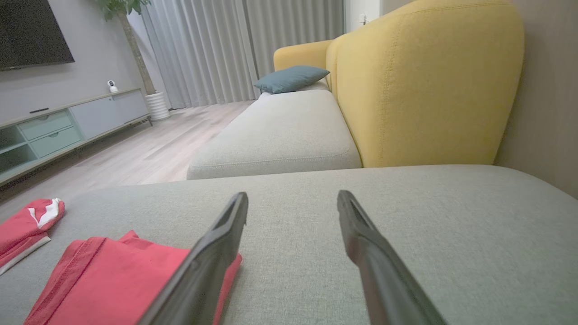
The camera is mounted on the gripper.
what's the gap in depth from the surface at (536,199) to the surface at (227,65)
A rough figure will do. -> around 3.2 metres
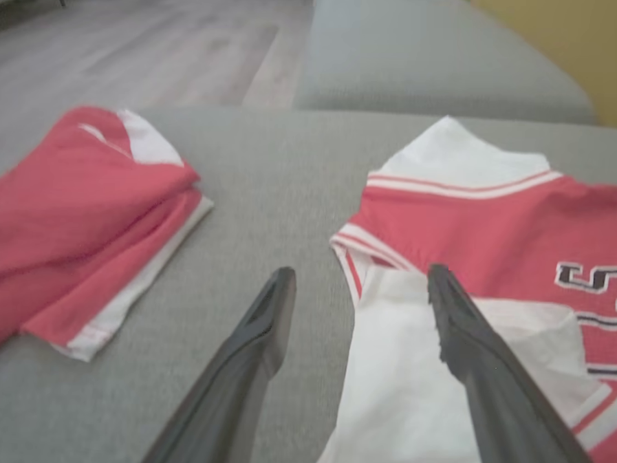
what's the gap in depth from the surface at (244,381) to the surface at (188,231)
A rough figure will do. -> around 0.2 metres
